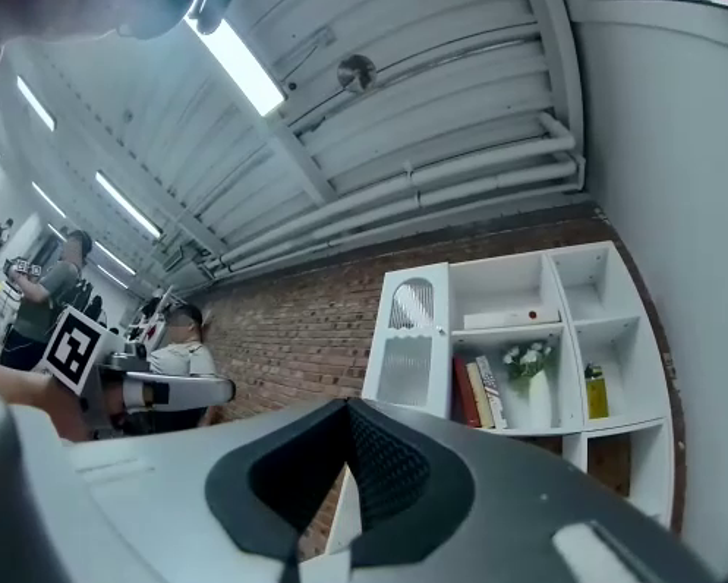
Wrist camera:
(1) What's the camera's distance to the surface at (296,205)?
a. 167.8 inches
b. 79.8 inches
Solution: b
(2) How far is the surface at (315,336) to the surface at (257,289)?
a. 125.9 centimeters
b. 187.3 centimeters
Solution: a
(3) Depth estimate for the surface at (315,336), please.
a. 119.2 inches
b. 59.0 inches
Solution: b
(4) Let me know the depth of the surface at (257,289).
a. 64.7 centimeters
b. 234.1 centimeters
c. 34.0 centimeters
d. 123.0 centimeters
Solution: b
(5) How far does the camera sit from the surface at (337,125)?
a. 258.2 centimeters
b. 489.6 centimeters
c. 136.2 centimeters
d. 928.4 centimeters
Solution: c
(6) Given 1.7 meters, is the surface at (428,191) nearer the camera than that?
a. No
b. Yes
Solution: b
